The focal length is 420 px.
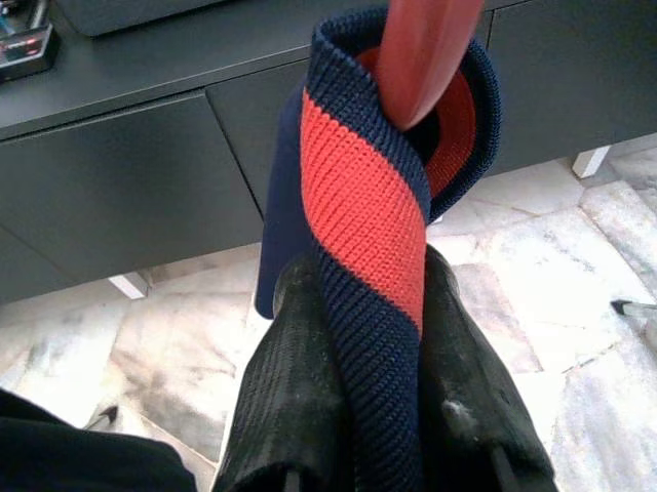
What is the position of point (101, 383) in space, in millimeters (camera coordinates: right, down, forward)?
(-495, 303, 874)

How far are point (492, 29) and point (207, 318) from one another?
2.535ft

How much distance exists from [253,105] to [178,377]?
61.4 centimetres

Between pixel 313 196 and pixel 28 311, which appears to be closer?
pixel 313 196

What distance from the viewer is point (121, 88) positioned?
0.489 m

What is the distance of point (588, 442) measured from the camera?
68.8cm

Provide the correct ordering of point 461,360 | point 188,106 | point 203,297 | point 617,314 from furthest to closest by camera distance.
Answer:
point 203,297 → point 617,314 → point 188,106 → point 461,360

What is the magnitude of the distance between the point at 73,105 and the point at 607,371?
935 mm

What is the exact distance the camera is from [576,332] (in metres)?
0.793

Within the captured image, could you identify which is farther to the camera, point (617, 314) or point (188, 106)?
point (617, 314)

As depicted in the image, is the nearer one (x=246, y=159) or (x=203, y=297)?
(x=246, y=159)

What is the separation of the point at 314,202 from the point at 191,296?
97.4cm

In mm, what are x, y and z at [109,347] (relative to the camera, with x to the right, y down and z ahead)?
(-500, 237, 918)

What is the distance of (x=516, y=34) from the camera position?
1.705 ft

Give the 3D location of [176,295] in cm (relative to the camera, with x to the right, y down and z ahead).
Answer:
(-37.1, 12.6, 97.4)

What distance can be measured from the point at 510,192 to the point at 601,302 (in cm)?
31.8

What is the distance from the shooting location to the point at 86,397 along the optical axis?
0.861 meters

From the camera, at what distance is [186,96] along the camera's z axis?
49.3 cm

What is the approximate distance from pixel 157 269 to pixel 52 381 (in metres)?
0.322

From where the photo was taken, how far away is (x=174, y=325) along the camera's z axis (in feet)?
3.052

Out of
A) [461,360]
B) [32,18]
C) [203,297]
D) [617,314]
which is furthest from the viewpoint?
[203,297]

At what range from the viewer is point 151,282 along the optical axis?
1002mm

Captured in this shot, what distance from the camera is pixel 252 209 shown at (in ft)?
2.222
